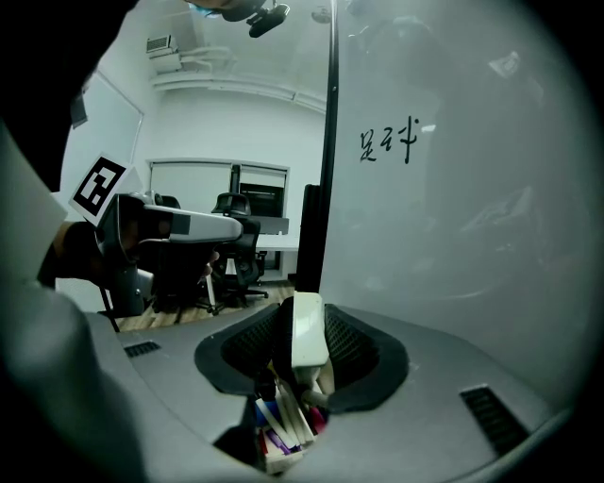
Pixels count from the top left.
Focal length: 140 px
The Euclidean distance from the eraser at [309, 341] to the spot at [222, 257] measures 149 cm.
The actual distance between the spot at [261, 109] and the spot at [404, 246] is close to 258 cm.
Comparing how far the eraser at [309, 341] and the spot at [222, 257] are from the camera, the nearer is the eraser at [309, 341].
